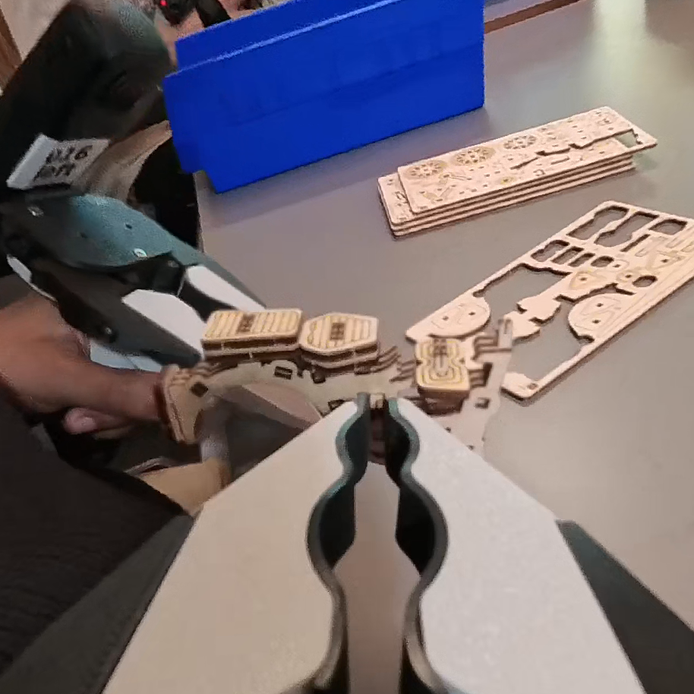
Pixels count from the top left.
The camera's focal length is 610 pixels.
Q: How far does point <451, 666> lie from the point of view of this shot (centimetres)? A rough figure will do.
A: The depth is 7cm.
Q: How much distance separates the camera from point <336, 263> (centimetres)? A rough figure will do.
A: Point <336, 263> sits about 43cm away.
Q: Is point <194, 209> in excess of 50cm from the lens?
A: Yes
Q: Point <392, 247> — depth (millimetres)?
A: Roughly 434mm from the viewpoint.
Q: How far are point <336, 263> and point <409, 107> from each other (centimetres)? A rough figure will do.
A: Estimated: 24cm.
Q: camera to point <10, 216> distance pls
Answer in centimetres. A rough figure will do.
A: Close to 27cm.
